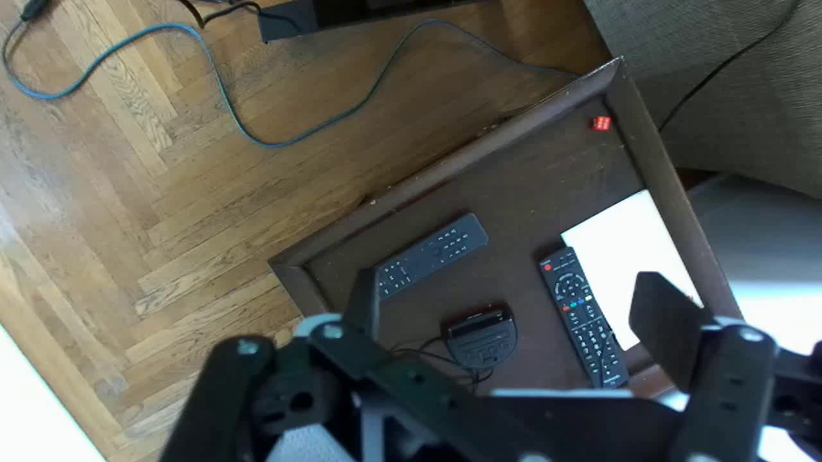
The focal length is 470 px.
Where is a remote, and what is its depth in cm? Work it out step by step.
Position in the image: (586, 326)
Edge pixels: (566, 329), (601, 312)
Span in the image = √((601 - 566)² + (329 - 312)²) = 39 px
Physical span ≈ 5.1 cm
Depth = focal length × physical span / span in the image = 470 × 5.1 / 39 = 61.5 cm
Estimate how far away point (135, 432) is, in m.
1.52
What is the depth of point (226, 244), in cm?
133.0
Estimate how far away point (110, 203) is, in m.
1.29
